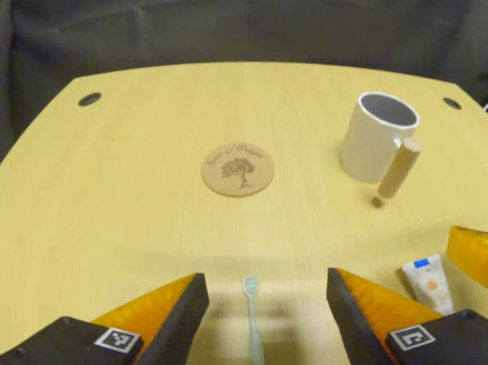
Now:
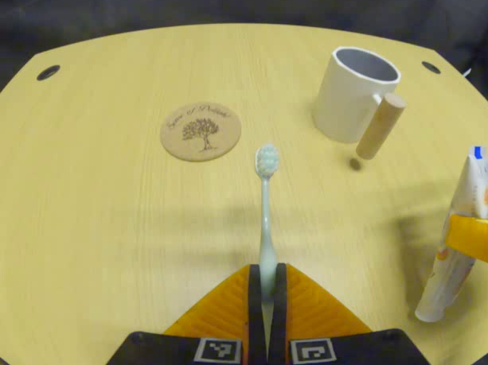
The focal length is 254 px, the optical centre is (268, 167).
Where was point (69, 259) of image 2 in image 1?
[108, 276]
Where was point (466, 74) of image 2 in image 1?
[487, 107]
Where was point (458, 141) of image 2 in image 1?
[476, 177]
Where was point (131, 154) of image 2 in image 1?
[173, 187]
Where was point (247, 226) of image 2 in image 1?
[277, 257]
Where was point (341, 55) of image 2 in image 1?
[365, 101]
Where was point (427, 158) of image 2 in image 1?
[444, 195]
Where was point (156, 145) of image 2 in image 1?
[197, 180]
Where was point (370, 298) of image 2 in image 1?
hidden
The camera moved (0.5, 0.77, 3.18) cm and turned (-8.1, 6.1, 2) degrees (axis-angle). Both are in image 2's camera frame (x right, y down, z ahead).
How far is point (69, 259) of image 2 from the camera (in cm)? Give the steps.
Same point in image 1: (108, 276)
Lens distortion: too large to triangulate
Estimated depth ≈ 18.1 cm
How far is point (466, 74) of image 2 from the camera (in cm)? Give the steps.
Same point in image 1: (487, 107)
Lens distortion: too large to triangulate
Estimated depth ≈ 61.3 cm
